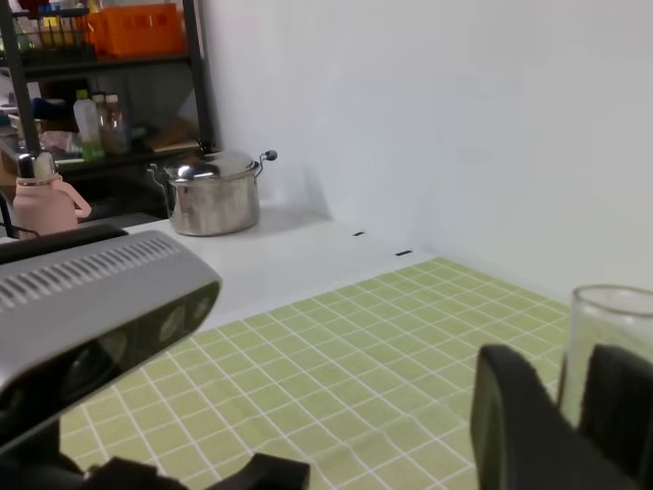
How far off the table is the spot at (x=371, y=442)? Around 0.000 m.
